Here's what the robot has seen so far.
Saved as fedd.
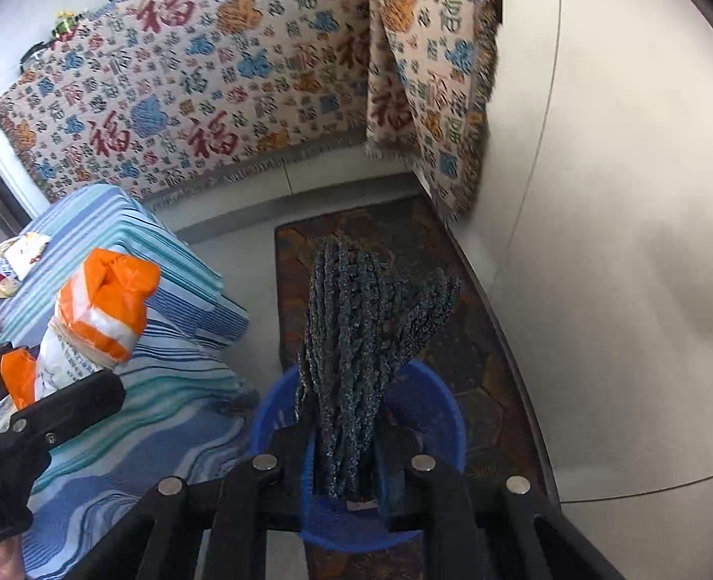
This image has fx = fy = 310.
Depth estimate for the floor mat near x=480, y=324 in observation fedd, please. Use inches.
It's about 25.6 in away.

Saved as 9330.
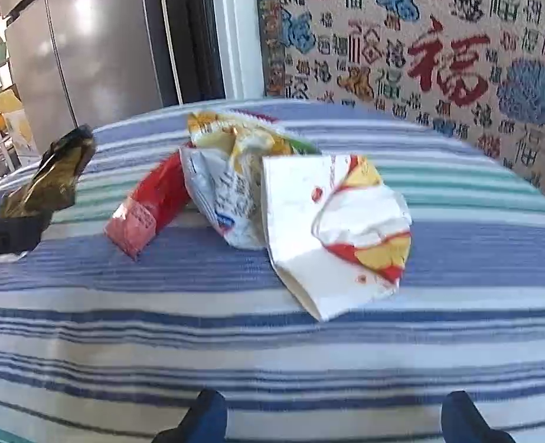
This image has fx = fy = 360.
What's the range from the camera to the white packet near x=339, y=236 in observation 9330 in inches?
The depth is 7.0 in.

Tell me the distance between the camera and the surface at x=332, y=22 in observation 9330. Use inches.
Approximately 19.0 in.

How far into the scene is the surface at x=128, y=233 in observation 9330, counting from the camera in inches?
About 7.6 in.

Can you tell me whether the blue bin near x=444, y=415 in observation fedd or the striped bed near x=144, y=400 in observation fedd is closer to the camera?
The striped bed is closer to the camera.

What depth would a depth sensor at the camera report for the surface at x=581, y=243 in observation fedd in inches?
Depth: 11.2 in.

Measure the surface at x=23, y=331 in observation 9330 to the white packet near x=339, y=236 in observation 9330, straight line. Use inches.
My estimate is 7.3 in.

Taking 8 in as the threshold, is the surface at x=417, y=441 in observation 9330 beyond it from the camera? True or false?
False

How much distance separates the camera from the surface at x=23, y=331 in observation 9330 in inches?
That's 6.5 in.

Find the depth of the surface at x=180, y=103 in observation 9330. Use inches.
Depth: 25.5 in.

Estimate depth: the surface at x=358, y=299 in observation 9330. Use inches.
Looks like 5.8 in.

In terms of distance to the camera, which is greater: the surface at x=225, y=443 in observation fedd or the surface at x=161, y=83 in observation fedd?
The surface at x=161, y=83 in observation fedd is farther.

